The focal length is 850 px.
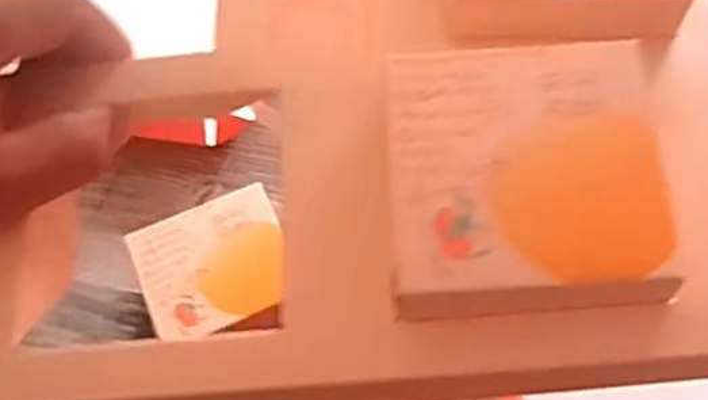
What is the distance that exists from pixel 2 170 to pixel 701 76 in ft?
0.79

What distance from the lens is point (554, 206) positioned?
9.97 inches

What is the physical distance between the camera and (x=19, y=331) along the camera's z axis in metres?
0.28

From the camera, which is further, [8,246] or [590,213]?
[8,246]

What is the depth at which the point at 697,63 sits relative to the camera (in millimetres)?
303

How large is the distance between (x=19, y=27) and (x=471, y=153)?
15.0 centimetres

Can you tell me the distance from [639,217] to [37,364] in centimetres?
19.6

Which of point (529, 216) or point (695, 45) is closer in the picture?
point (529, 216)

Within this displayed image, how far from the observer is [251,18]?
12.52 inches

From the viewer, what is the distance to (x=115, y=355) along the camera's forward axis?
0.28m

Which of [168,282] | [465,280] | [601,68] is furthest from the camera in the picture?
[168,282]

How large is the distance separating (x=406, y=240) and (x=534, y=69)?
0.244ft

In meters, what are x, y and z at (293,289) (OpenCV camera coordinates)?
(-0.019, 0.029, 0.272)

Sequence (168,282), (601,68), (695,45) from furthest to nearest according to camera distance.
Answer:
1. (168,282)
2. (695,45)
3. (601,68)

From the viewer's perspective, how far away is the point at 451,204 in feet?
0.84

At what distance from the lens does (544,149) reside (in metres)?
0.26

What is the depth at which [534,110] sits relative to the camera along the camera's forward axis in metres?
0.27

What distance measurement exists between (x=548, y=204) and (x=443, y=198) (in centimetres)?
3.2

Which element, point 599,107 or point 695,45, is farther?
point 695,45

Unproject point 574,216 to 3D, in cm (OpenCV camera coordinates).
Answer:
(6.6, 0.5, 25.1)

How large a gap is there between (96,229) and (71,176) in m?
0.31

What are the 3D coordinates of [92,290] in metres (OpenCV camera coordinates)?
(-0.168, 0.059, 0.557)

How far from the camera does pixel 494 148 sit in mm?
264
